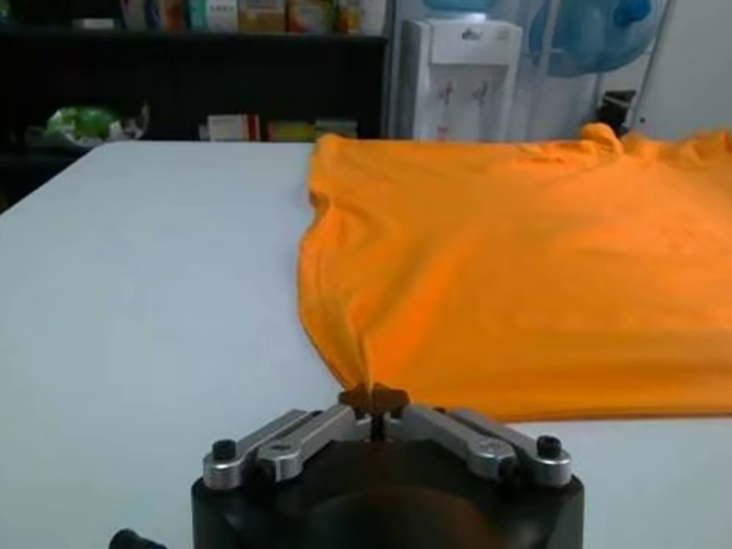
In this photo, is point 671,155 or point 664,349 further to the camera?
point 671,155

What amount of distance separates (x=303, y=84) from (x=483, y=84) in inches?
24.39

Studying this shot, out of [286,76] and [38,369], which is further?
[286,76]

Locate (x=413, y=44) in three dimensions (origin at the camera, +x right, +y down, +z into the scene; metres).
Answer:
(0.135, -0.660, 1.426)

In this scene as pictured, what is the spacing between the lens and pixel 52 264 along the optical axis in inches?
12.70

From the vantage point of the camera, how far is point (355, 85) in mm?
1713

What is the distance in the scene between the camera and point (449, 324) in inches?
11.25

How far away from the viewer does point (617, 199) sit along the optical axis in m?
0.462

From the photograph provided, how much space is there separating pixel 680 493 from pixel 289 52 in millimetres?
1715

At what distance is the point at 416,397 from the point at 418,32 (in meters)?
1.360

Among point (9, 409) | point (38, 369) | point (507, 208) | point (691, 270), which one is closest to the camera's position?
point (9, 409)

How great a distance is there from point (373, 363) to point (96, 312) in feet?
0.542

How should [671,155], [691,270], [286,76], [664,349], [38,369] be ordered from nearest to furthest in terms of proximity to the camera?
1. [38,369]
2. [664,349]
3. [691,270]
4. [671,155]
5. [286,76]

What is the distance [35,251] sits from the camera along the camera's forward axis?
33.7 cm

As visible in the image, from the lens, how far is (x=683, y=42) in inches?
70.46

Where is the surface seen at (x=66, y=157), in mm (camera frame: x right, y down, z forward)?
(-956, -372, 1519)

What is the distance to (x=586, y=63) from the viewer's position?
4.767 ft

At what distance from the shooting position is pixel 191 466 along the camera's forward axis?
0.192 metres

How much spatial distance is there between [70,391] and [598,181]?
48.9cm

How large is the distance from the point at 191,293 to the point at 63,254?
0.114 meters

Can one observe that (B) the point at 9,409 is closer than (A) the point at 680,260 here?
Yes

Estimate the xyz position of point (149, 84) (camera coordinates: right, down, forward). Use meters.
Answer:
(-0.745, -0.652, 1.659)

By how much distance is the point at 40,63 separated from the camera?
1598mm
